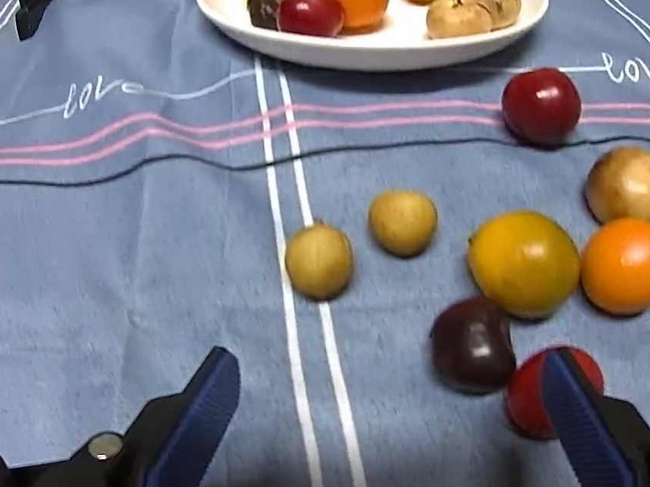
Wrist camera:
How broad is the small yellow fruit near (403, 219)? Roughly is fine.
1 in
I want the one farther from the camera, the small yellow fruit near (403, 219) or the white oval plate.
the white oval plate
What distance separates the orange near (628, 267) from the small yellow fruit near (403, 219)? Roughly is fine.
3 in
